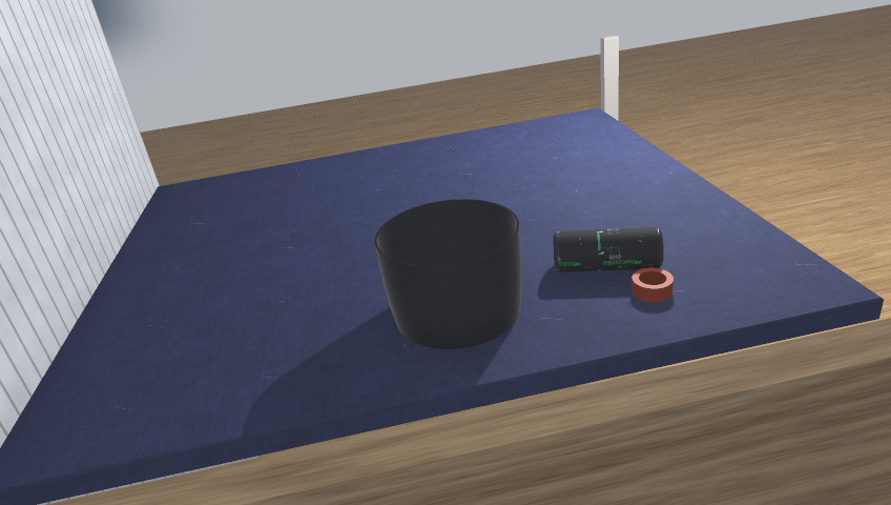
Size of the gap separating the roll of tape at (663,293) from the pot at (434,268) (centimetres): 13.3
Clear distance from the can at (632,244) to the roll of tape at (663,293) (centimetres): 1.0
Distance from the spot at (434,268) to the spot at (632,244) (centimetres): 27.5
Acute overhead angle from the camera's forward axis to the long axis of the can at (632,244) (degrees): 78
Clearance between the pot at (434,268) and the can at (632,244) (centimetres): 5.7
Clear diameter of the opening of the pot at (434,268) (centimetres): 16.3
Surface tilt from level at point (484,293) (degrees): 88
